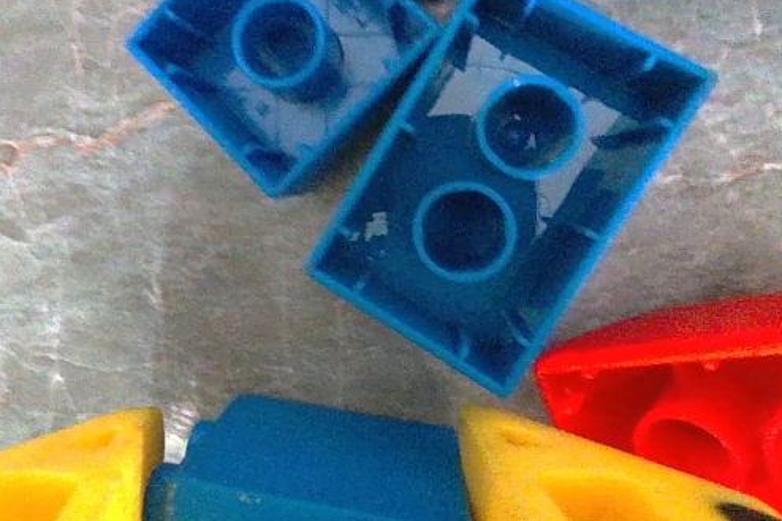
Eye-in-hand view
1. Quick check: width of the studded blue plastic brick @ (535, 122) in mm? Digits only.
31
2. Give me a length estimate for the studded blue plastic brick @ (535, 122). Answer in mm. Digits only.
46
